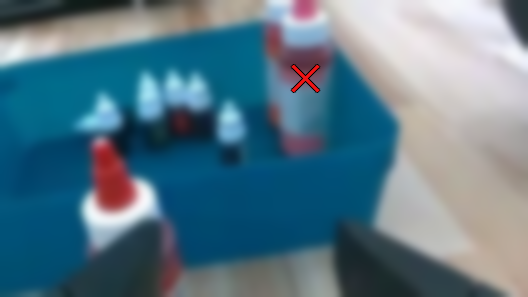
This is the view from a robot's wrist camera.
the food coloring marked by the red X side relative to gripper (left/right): right
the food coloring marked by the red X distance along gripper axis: 20.7cm
